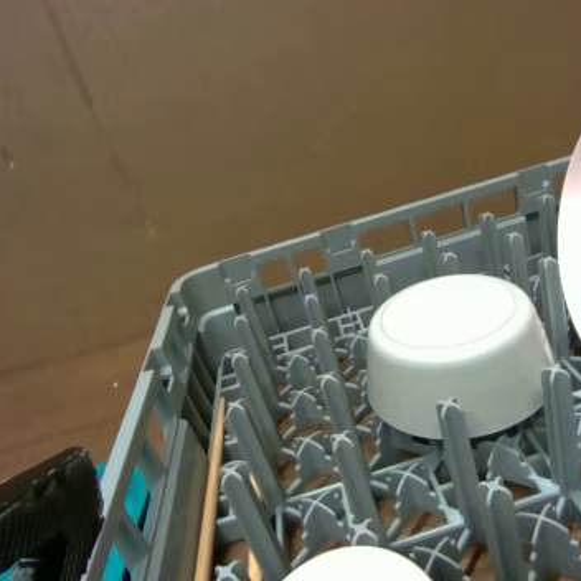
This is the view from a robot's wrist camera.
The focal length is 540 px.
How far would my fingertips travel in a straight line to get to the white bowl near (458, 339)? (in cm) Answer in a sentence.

The white bowl near (458, 339) is located 19.9cm from the end effector's fingertips.

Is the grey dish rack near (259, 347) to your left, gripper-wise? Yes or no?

yes

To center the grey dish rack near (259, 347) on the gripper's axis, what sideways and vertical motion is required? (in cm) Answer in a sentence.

In the gripper's own frame, pointing the fingers straight at the grey dish rack near (259, 347) calls for a shift of 8.1cm left and 17.0cm down.

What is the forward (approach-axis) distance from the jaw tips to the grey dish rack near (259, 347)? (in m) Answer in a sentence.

For the fingertips to be even with the grey dish rack near (259, 347), the arm must advance 0.322m.

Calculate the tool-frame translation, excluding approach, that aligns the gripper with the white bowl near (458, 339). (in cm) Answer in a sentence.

In the end effector's frame, pointing the fingers straight at the white bowl near (458, 339) calls for a shift of 5.5cm right and 7.5cm down.

